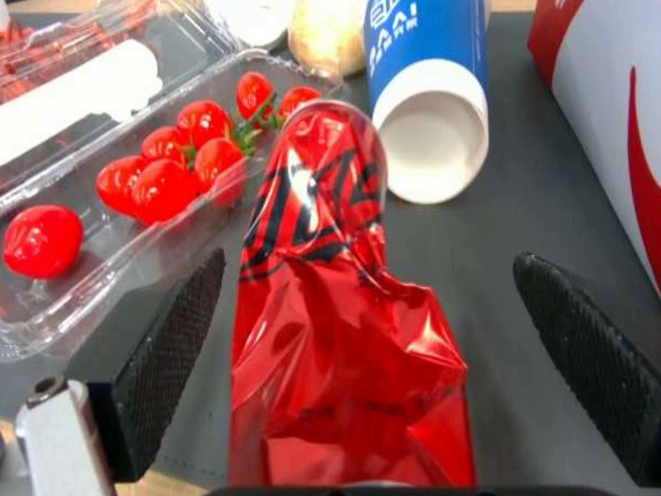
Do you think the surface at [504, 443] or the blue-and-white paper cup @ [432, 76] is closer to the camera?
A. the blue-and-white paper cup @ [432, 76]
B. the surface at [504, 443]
B. the surface at [504, 443]
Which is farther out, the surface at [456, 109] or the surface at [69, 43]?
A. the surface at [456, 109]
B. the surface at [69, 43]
B. the surface at [69, 43]
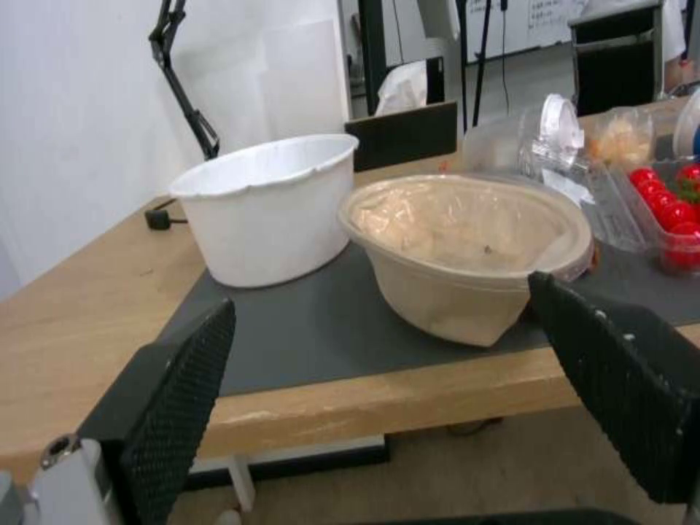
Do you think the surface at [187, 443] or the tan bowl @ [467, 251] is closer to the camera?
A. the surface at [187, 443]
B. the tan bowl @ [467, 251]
A. the surface at [187, 443]
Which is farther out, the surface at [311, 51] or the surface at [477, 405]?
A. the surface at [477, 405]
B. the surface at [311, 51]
B. the surface at [311, 51]
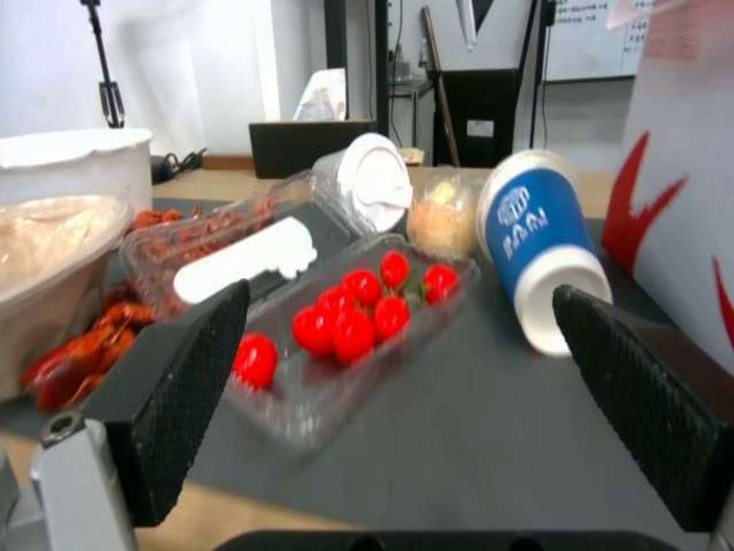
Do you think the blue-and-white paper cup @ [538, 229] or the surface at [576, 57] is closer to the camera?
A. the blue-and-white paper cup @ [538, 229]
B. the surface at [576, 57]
A. the blue-and-white paper cup @ [538, 229]
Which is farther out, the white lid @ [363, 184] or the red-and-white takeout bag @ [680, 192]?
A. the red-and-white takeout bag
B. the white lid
B. the white lid
